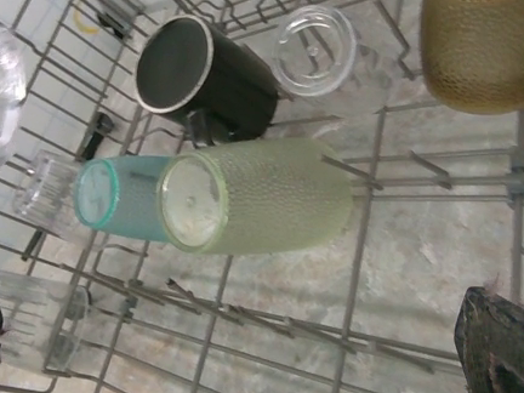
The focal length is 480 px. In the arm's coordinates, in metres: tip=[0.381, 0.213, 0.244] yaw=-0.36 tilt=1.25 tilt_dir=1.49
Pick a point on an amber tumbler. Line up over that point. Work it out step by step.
Amber tumbler: pixel (493, 12)
Where the gripper would land: below the picture
Error right in the picture ≈ 0.072 m
Error up in the picture ≈ 0.148 m
Picture right, in the arm's axes = (cos(yaw), sin(yaw)) = (cos(-0.36), sin(-0.36)) = (0.936, -0.352)
Picture up, in the arm's axes = (-sin(yaw), cos(yaw)) = (0.352, 0.936)
Move = error right × picture right + error up × picture up = 0.072 × (0.936, -0.352) + 0.148 × (0.352, 0.936) = (0.119, 0.113) m
Goal = tip + move = (0.381, 0.213) + (0.119, 0.113) = (0.500, 0.326) m
Length of the move = √(0.119² + 0.113²) = 0.164 m
Lined up already (within 0.02 m)? 0.164 ≥ 0.02, so no
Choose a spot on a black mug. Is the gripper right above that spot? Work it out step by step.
Black mug: pixel (199, 80)
Where the gripper would land: below the picture
Error right in the picture ≈ -0.102 m
Error up in the picture ≈ 0.216 m
Picture right, in the arm's axes = (cos(yaw), sin(yaw)) = (cos(-0.36), sin(-0.36)) = (0.936, -0.352)
Picture up, in the arm's axes = (-sin(yaw), cos(yaw)) = (0.352, 0.936)
Move = error right × picture right + error up × picture up = -0.102 × (0.936, -0.352) + 0.216 × (0.352, 0.936) = (-0.019, 0.238) m
Goal = tip + move = (0.381, 0.213) + (-0.019, 0.238) = (0.362, 0.451) m
Length of the move = √((-0.019)² + 0.238²) = 0.239 m
Lined up (within 0.02 m)? 0.239 ≥ 0.02, so no
